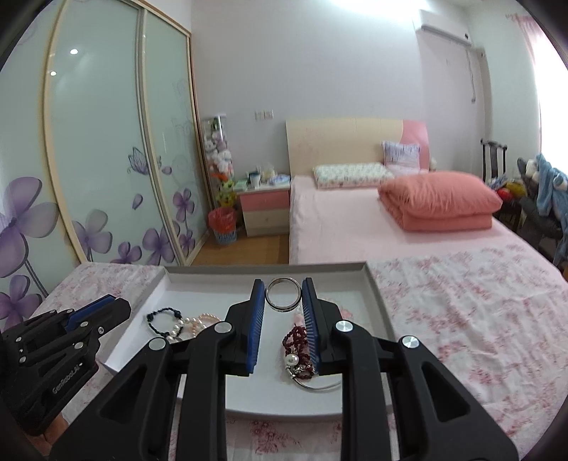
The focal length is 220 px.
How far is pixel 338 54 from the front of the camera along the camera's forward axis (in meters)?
1.584

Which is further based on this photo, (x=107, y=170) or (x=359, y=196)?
(x=359, y=196)

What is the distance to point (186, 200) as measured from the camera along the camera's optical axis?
176.5 centimetres

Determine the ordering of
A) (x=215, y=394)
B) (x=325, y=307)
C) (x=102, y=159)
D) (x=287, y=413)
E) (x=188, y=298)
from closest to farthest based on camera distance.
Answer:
(x=215, y=394)
(x=325, y=307)
(x=287, y=413)
(x=188, y=298)
(x=102, y=159)

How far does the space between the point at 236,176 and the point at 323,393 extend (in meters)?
2.201

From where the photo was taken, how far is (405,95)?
1696 mm

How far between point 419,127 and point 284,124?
4.676 ft

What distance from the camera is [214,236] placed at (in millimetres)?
2133

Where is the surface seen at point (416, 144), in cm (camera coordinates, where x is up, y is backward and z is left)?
(86.4, -180.0, -134.0)

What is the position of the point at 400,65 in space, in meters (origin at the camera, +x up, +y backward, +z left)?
(1.715, -1.549, -1.214)

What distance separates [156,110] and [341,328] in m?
1.792

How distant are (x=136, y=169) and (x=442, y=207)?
1772 millimetres

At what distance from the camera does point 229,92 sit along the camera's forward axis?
1.807 meters

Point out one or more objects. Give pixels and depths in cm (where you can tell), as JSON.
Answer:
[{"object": "dark-edged silver ring", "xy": [280, 306]}, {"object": "floral cloth", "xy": [461, 302], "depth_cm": 22.3}]

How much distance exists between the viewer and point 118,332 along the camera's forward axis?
201 millimetres

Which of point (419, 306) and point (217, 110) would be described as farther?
point (217, 110)

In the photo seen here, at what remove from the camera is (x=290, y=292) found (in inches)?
5.14

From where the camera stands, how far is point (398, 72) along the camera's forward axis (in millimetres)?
1593
